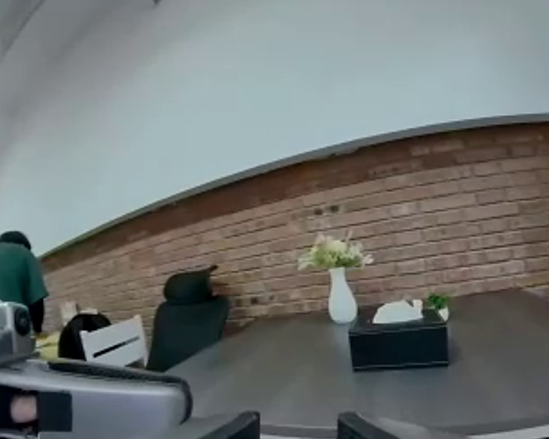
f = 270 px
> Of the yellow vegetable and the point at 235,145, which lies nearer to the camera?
I can't tell, because I don't see any yellow vegetable.
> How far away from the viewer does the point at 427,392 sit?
Approximately 36.4 cm
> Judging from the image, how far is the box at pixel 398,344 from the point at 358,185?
Approximately 77.2 cm
